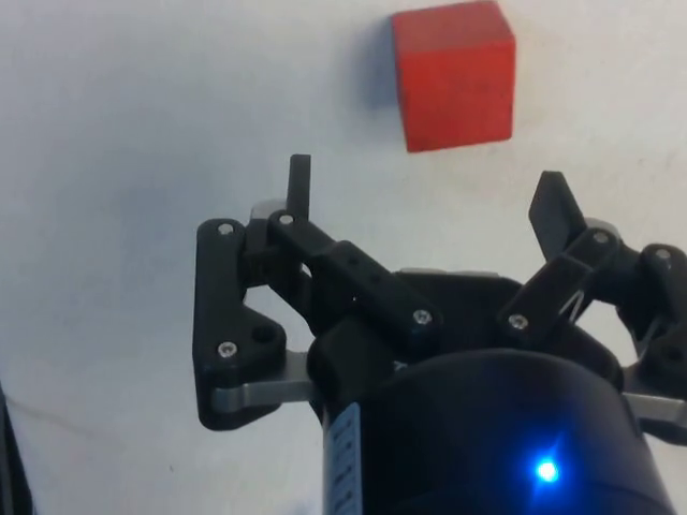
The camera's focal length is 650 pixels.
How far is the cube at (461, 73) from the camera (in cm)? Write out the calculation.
Real size: about 5.1 cm
Edges: (397, 81), (515, 68)
Size in the image = sqrt((515 - 397)^2 + (81 - 68)^2) = 119 px
Distance = focal length * real size / size in the image = 650 * 5.1 / 119 = 27.9 cm
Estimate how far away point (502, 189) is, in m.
0.393
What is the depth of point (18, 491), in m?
0.576
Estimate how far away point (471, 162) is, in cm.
38.0
